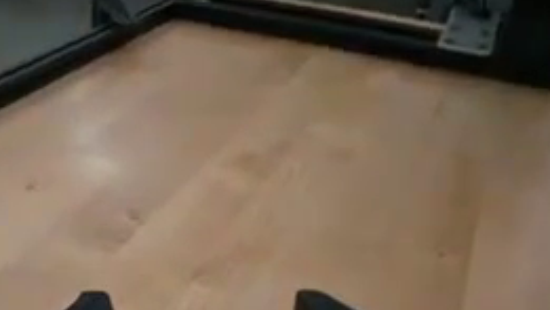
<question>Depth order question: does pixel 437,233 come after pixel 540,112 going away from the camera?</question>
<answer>No</answer>
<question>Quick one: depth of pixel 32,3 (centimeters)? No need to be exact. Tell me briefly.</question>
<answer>330 cm, roughly.</answer>
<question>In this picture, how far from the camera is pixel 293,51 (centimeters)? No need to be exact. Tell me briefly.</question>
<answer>Approximately 72 cm.</answer>
